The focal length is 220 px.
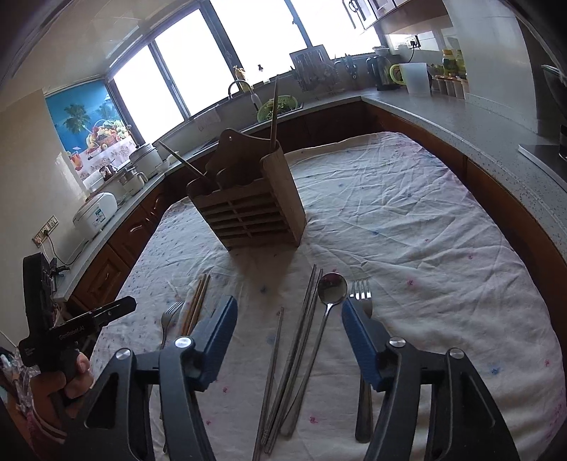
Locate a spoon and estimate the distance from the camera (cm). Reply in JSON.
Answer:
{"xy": [331, 287], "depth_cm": 23.4}

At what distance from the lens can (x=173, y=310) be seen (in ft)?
1.02

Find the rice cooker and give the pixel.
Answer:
(94, 216)

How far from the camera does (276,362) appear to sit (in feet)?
0.66

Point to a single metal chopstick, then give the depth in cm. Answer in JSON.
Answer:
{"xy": [274, 358], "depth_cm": 20.7}

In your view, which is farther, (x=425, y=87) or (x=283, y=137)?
(x=283, y=137)

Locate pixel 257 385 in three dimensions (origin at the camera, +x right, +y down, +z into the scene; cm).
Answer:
(-3.2, 14.5, 18.8)

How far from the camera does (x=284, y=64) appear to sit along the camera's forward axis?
1.37 m

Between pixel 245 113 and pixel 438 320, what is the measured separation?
185.7 centimetres

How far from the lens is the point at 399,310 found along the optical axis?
0.19 meters

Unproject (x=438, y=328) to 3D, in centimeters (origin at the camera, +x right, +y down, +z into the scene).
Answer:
(14.3, 8.1, 15.9)

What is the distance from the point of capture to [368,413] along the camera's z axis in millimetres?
133

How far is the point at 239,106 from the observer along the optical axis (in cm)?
150.8

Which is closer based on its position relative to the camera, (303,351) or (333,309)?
(303,351)

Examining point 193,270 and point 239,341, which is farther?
point 193,270

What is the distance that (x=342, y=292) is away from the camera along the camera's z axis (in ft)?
0.76

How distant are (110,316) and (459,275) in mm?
383

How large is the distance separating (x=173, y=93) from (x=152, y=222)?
140.1cm

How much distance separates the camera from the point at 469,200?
24.5 centimetres

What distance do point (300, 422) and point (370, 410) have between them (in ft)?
0.21
